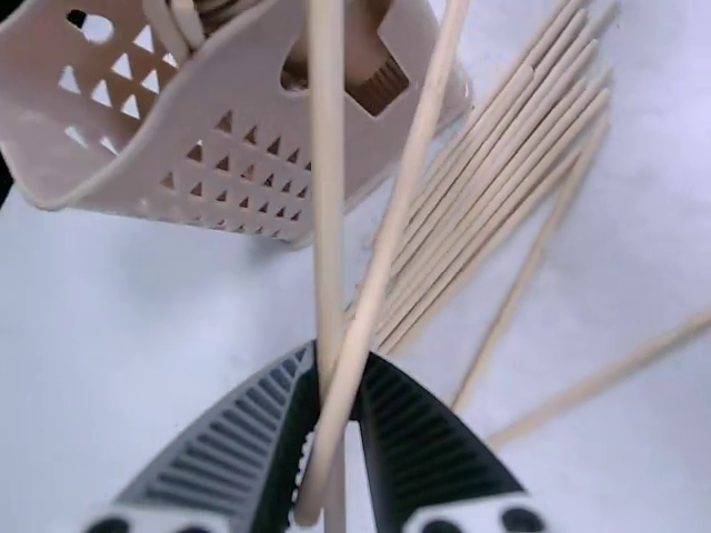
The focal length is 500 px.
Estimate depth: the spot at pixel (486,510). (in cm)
Roughly 7.8 cm.

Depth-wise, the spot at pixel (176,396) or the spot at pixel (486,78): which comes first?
The spot at pixel (486,78).

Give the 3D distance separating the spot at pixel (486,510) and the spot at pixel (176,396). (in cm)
Roughly 27.1 cm.

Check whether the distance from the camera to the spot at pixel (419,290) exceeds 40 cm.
No.

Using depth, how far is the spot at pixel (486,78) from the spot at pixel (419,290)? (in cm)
Roughly 10.8 cm.

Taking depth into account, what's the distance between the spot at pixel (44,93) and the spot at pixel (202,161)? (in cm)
Roughly 6.5 cm.

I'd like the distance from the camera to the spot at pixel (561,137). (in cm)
Roughly 23.6 cm.

